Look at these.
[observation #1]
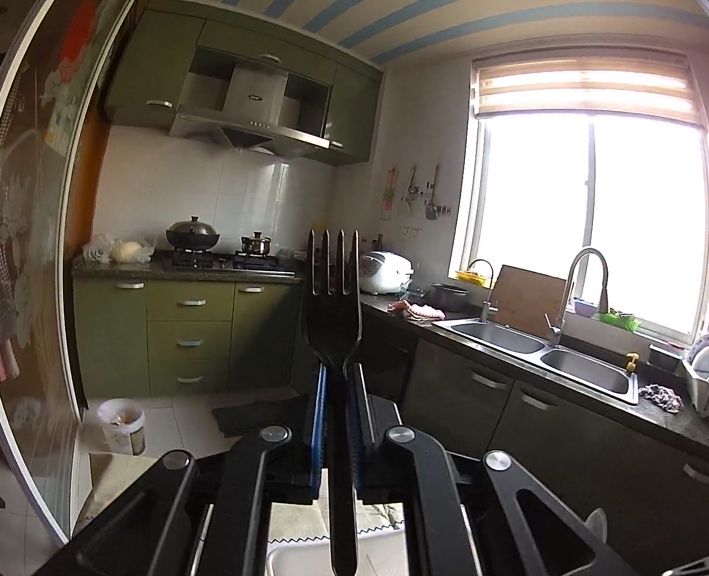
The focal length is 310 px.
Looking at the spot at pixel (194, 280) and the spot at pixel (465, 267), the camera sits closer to the spot at pixel (194, 280).
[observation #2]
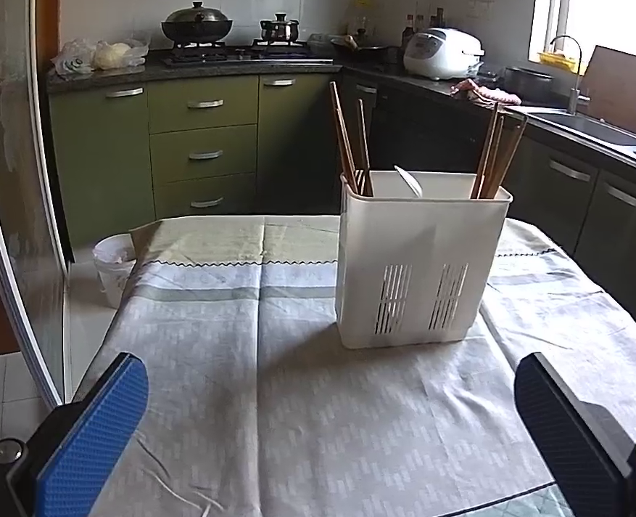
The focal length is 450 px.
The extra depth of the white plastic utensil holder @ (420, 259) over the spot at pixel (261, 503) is 0.1 meters.
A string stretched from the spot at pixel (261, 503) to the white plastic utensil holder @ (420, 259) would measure 0.2 meters.
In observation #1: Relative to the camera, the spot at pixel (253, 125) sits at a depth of 1.5 meters.
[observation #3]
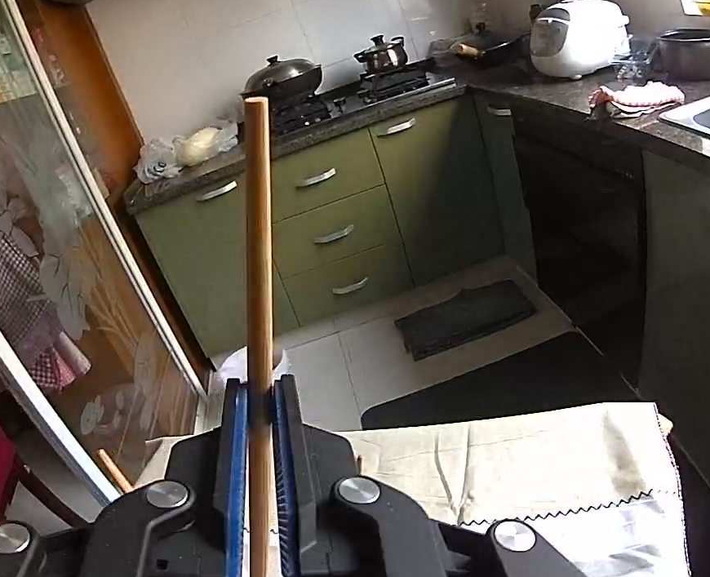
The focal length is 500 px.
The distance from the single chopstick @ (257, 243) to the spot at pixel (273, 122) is 1.8 meters.
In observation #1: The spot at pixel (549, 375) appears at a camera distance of 0.7 meters.
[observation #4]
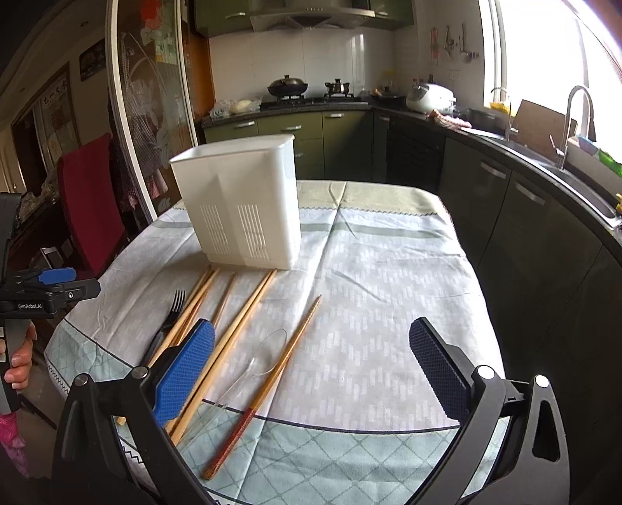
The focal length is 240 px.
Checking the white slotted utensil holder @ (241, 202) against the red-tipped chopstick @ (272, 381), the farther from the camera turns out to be the white slotted utensil holder.
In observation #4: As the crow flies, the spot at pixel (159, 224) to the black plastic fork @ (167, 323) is 0.3 meters.
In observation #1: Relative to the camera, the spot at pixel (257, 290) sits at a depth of 1.6 meters.
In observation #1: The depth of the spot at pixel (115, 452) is 1.0 meters.
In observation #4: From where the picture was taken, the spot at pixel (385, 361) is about 0.2 meters away.
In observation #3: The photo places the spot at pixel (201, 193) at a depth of 1.6 meters.
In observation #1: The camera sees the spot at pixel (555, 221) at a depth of 1.3 meters.
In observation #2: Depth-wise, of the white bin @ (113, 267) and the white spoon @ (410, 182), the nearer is the white spoon.
